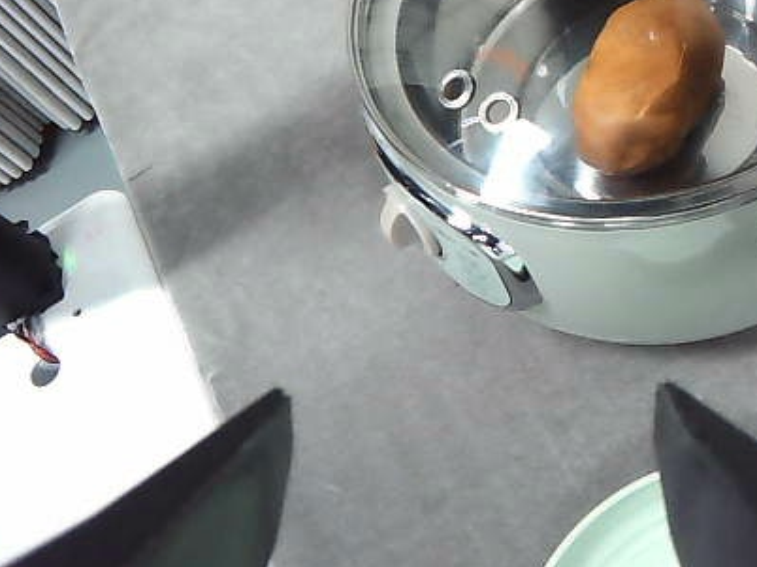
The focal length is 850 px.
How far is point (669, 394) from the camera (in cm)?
12.1
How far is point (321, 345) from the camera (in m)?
0.462
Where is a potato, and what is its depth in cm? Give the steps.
Position in the image: (652, 76)
Endpoints: (592, 49), (704, 116)
Span in the image = sqrt((704 - 592)^2 + (116 - 49)^2) = 131 px
True span ≈ 5.9 cm
Distance = focal length * true span / span in the image = 850 * 5.9 / 131 = 38.3 cm
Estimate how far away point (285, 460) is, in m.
0.120
